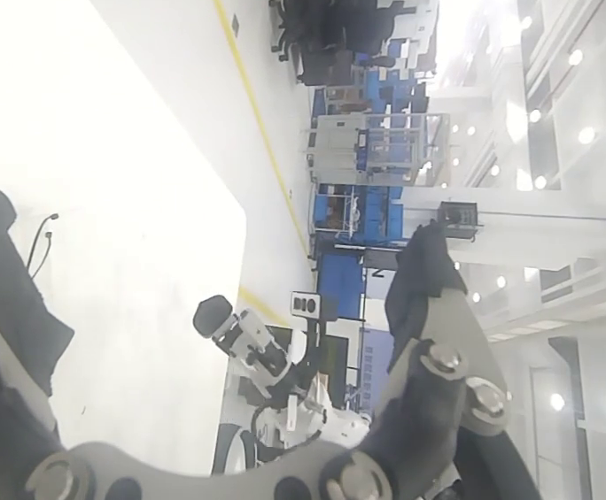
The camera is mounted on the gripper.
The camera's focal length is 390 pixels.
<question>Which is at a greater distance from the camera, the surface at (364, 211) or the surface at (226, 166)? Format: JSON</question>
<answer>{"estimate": "surface at (364, 211)"}</answer>
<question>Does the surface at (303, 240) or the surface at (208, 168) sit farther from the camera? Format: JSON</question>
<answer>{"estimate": "surface at (303, 240)"}</answer>
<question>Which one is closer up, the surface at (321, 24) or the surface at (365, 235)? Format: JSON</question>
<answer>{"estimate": "surface at (321, 24)"}</answer>
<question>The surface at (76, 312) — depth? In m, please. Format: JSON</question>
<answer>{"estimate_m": 0.36}</answer>
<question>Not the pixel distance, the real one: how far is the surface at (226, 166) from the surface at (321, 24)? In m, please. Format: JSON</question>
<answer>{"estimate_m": 1.97}</answer>
